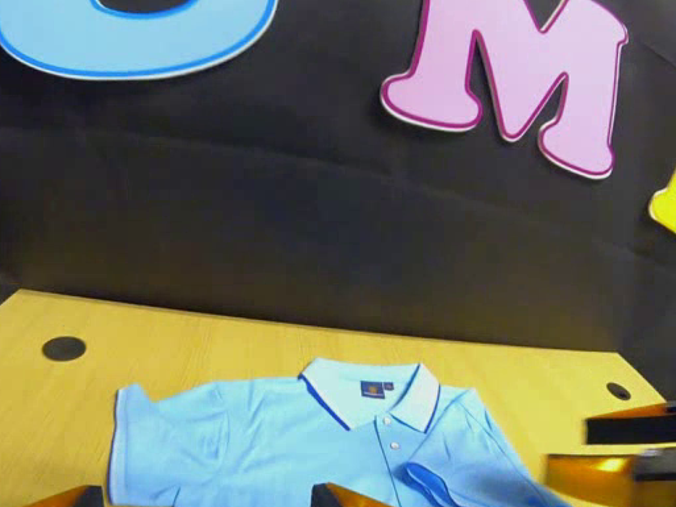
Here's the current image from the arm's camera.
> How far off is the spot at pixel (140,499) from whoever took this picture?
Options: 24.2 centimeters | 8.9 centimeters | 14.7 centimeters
24.2 centimeters
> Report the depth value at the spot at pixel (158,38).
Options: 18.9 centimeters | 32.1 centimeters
32.1 centimeters
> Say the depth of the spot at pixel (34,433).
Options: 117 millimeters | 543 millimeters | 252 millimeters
252 millimeters
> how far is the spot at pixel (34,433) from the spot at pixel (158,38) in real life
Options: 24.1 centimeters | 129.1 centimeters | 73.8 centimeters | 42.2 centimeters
42.2 centimeters
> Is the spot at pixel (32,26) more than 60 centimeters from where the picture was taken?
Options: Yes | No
No
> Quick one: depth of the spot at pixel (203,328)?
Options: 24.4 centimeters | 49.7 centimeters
49.7 centimeters
